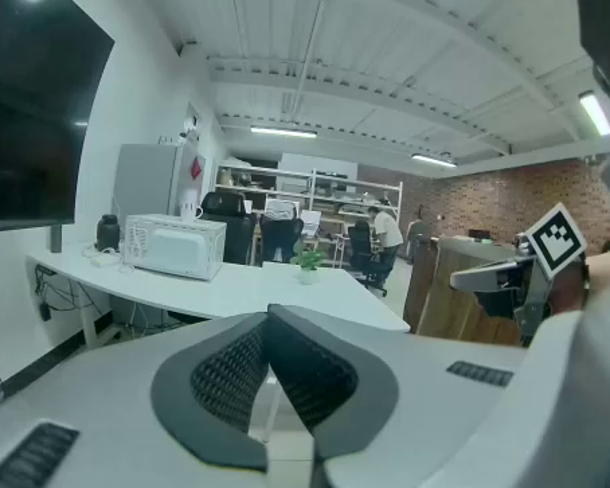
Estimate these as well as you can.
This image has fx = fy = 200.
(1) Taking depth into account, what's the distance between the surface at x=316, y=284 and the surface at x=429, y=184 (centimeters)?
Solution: 556
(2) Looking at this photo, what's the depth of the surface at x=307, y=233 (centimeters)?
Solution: 317
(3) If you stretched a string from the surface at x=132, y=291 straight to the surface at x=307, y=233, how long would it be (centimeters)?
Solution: 268
